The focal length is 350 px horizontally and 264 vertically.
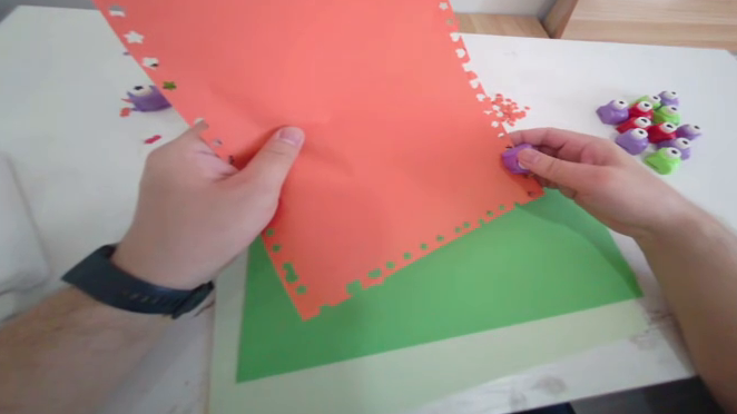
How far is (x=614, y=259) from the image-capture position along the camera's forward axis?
0.289 m

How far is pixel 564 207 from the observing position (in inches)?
11.42

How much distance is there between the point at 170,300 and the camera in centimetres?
22.7

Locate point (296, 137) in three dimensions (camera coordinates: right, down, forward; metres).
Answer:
(-0.048, -0.063, 0.246)

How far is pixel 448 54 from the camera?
244mm

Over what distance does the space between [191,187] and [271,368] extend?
0.161m

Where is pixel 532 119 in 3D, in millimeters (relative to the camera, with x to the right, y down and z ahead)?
(187, -128, 355)

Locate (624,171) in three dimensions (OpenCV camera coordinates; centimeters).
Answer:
(17.2, -2.8, 20.6)

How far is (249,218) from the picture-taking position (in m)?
0.223

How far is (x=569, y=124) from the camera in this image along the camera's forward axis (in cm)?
35.1

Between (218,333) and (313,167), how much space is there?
15.1cm

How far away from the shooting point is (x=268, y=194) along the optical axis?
0.227m

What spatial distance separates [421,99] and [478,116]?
5.5 centimetres

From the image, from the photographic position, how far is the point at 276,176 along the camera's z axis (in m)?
0.231

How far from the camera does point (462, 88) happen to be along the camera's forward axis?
0.852 feet

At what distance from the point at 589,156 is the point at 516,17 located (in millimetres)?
925
